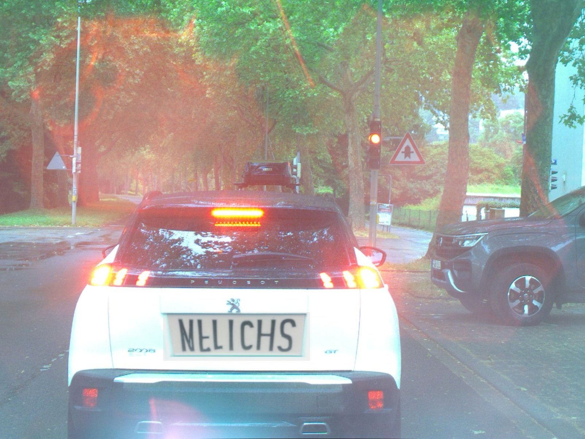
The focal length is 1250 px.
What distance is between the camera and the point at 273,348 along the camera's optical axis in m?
6.15

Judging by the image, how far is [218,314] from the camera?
6.16 m

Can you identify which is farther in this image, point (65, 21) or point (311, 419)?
point (65, 21)

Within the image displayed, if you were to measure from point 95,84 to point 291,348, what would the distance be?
51067 millimetres

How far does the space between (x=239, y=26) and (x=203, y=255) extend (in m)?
41.5

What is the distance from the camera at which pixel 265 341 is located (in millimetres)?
6204

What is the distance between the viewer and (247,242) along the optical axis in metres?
6.20

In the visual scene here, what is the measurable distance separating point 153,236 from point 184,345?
1.86ft

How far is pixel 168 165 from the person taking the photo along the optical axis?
6184 mm

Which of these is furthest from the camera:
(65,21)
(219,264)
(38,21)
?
(38,21)

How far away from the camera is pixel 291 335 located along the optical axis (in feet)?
20.2

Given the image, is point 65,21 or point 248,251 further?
point 65,21

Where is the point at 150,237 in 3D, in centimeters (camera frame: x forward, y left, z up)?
(623, 71, -9)

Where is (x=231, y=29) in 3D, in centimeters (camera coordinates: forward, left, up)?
(4650, 224, 700)

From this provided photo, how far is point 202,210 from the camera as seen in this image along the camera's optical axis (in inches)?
243

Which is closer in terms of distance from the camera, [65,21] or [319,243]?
[319,243]

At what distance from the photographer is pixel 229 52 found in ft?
158

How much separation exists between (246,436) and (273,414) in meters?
0.17

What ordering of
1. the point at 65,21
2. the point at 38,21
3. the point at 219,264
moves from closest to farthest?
the point at 219,264 < the point at 65,21 < the point at 38,21

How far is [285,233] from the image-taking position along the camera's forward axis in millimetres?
6211

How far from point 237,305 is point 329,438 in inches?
32.0

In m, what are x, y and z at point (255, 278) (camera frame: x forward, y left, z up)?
(6.18, 0.18, -0.29)

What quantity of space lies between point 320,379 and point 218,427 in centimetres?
56
